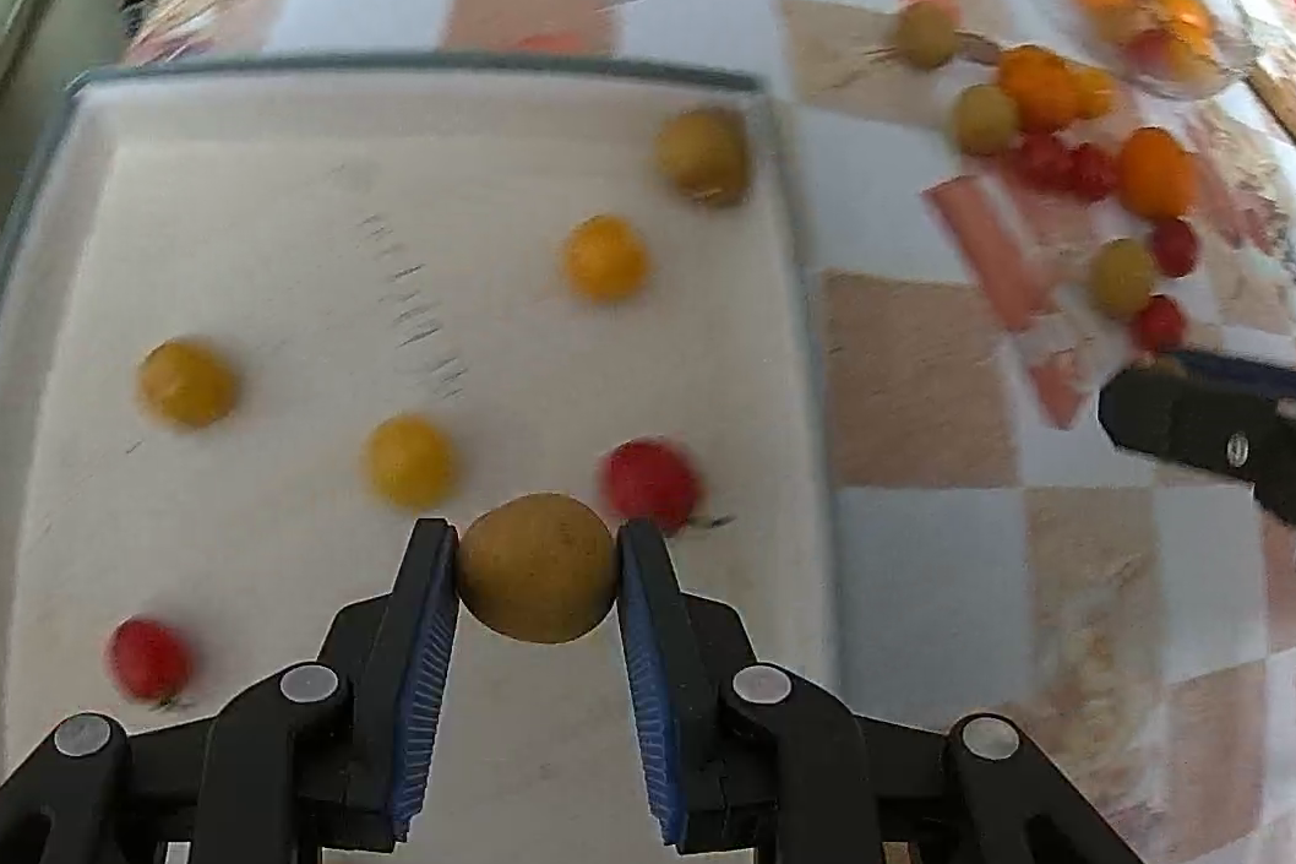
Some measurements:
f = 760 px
Compared with the red cherry tomato seen at (1174, 242), the round tan-brown fruit seen at (533, 561) is, in distance from the camera, closer.
Carrying the red cherry tomato seen at (1174, 242) to the brownish round fruit seen at (186, 385) means a horizontal move to the left in the frame.
In distance from the camera, the brownish round fruit seen at (186, 385) compared with the round tan-brown fruit seen at (533, 561) is farther.
Moving the brownish round fruit seen at (186, 385) over to the round tan-brown fruit seen at (533, 561) requires a horizontal shift in the frame to the right.
Along the image's vertical axis, the round tan-brown fruit seen at (533, 561) is displaced from the brownish round fruit seen at (186, 385) in this direction: down.
Sliding the round tan-brown fruit seen at (533, 561) over to the red cherry tomato seen at (1174, 242) would move it in the image in this vertical direction: up.
